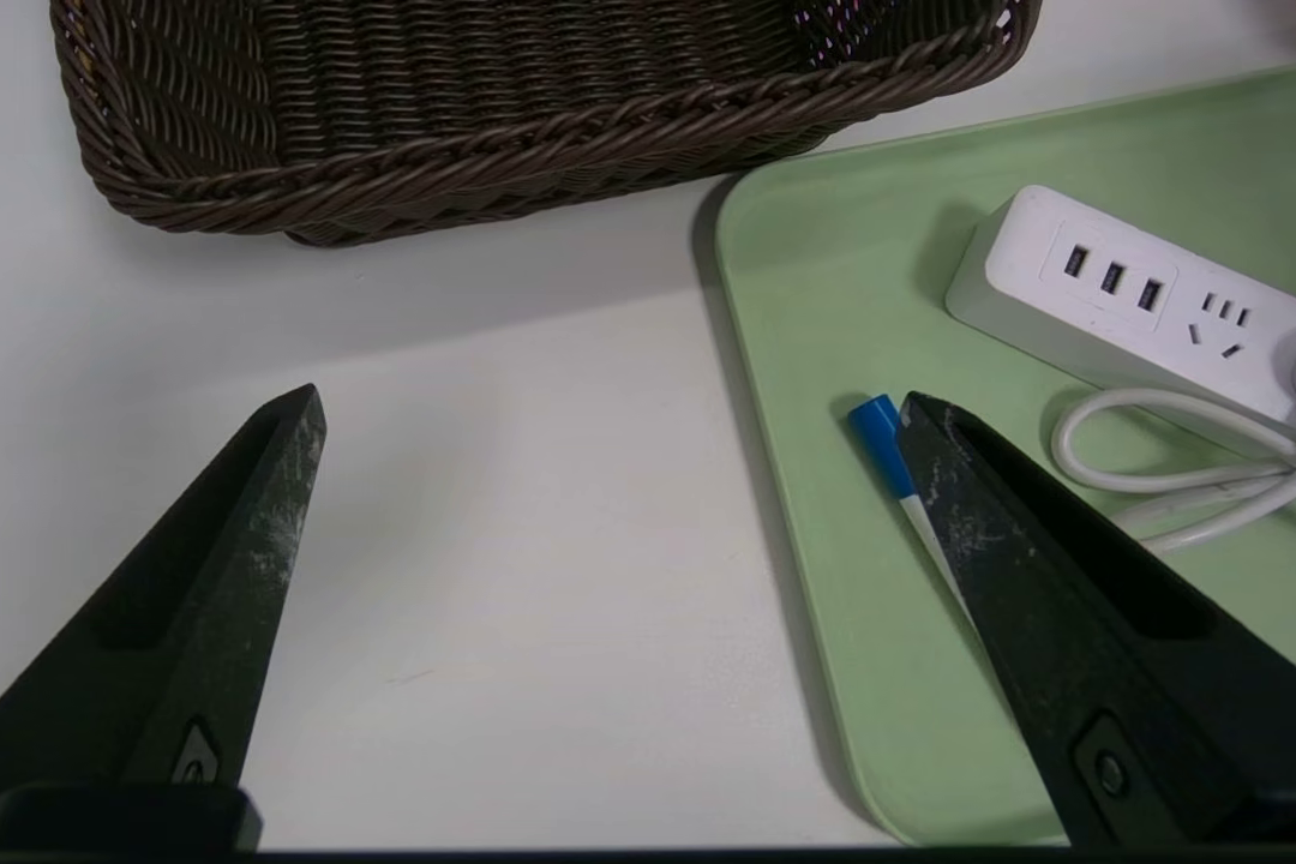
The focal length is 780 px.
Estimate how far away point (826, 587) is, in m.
0.29
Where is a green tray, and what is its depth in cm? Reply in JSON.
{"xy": [846, 223], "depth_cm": 32.4}
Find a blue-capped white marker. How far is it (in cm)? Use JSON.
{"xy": [873, 418], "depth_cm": 29.2}
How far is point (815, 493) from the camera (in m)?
0.30
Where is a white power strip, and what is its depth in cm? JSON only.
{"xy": [1113, 304], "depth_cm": 28.0}
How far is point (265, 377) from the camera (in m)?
0.32
